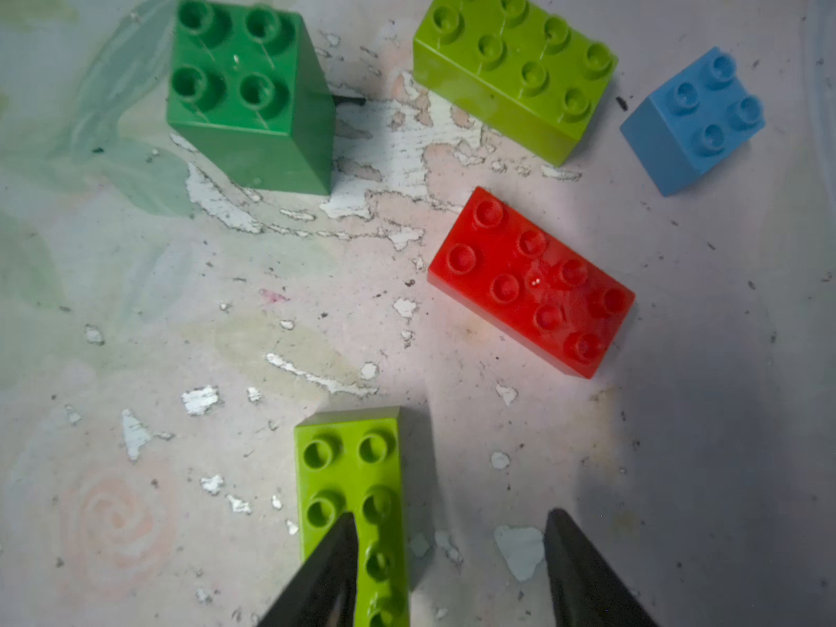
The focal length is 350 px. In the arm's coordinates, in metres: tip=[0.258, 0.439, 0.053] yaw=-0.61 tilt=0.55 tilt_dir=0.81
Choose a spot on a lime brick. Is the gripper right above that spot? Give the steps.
Lime brick: pixel (347, 442)
Spot straight below the gripper: (437, 478)
Offset right in the picture: about -0.029 m
Offset up in the picture: about 0.017 m
Picture right, in the arm's axes = (cos(yaw), sin(yaw)) = (cos(-0.61), sin(-0.61)) = (0.820, -0.573)
Picture up, in the arm's axes = (-sin(yaw), cos(yaw)) = (0.573, 0.820)
Move = offset right * picture right + offset up * picture up = -0.029 * (0.820, -0.573) + 0.017 * (0.573, 0.820) = (-0.014, 0.031) m
Goal = tip + move = (0.258, 0.439) + (-0.014, 0.031) = (0.244, 0.470) m
Length of the move = sqrt((-0.014)^2 + 0.031^2) = 0.034 m
Lined up (within 0.02 m)? 0.034 >= 0.02, so no
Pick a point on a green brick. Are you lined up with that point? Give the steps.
Green brick: pixel (249, 96)
Spot straight below the gripper: (437, 478)
Offset right in the picture: about -0.054 m
Offset up in the picture: about 0.107 m
Picture right, in the arm's axes = (cos(yaw), sin(yaw)) = (cos(-0.61), sin(-0.61)) = (0.820, -0.573)
Picture up, in the arm's axes = (-sin(yaw), cos(yaw)) = (0.573, 0.820)
Move = offset right * picture right + offset up * picture up = -0.054 * (0.820, -0.573) + 0.107 * (0.573, 0.820) = (0.017, 0.119) m
Goal = tip + move = (0.258, 0.439) + (0.017, 0.119) = (0.275, 0.558) m
Length of the move = sqrt(0.017^2 + 0.119^2) = 0.120 m
Lined up (within 0.02 m)? 0.120 >= 0.02, so no
